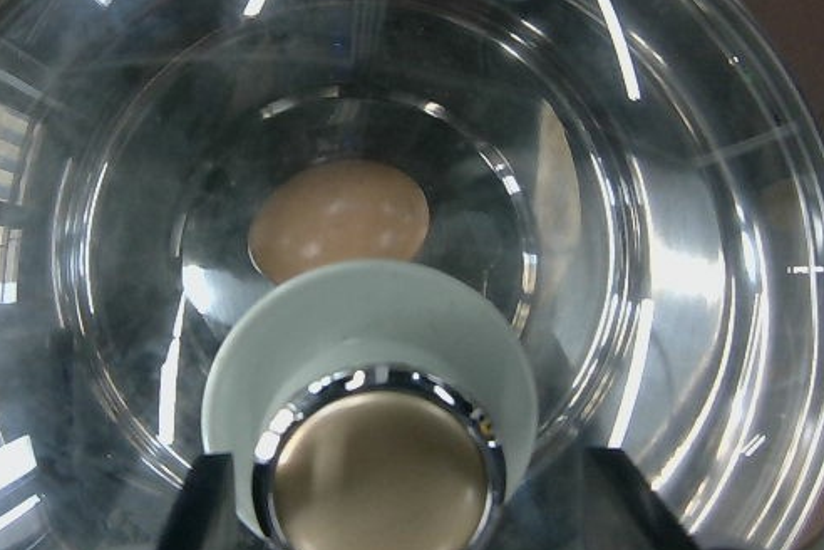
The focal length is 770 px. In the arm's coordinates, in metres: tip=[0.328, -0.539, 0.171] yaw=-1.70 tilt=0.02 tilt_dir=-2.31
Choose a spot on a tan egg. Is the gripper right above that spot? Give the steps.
Tan egg: pixel (352, 207)
Spot straight below the gripper: (406, 483)
Gap right in the picture ≈ -0.009 m
Gap up in the picture ≈ 0.046 m
Picture right, in the arm's axes = (cos(yaw), sin(yaw)) = (cos(-1.70), sin(-1.70)) = (-0.129, -0.992)
Picture up, in the arm's axes = (-sin(yaw), cos(yaw)) = (0.992, -0.129)
Move = gap right × picture right + gap up × picture up = -0.009 × (-0.129, -0.992) + 0.046 × (0.992, -0.129) = (0.047, 0.003) m
New position = tip + move = (0.328, -0.539) + (0.047, 0.003) = (0.375, -0.536) m
Length of the move = √(0.047² + 0.003²) = 0.047 m
Lined up (within 0.02 m)? 0.047 ≥ 0.02, so no
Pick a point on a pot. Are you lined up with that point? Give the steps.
Pot: pixel (81, 81)
Spot straight below the gripper: (406, 483)
Gap right in the picture ≈ -0.083 m
Gap up in the picture ≈ 0.086 m
Picture right, in the arm's axes = (cos(yaw), sin(yaw)) = (cos(-1.70), sin(-1.70)) = (-0.129, -0.992)
Picture up, in the arm's axes = (-sin(yaw), cos(yaw)) = (0.992, -0.129)
Move = gap right × picture right + gap up × picture up = -0.083 × (-0.129, -0.992) + 0.086 × (0.992, -0.129) = (0.096, 0.071) m
New position = tip + move = (0.328, -0.539) + (0.096, 0.071) = (0.424, -0.468) m
Length of the move = √(0.096² + 0.071²) = 0.119 m
Lined up (within 0.02 m)? 0.119 ≥ 0.02, so no
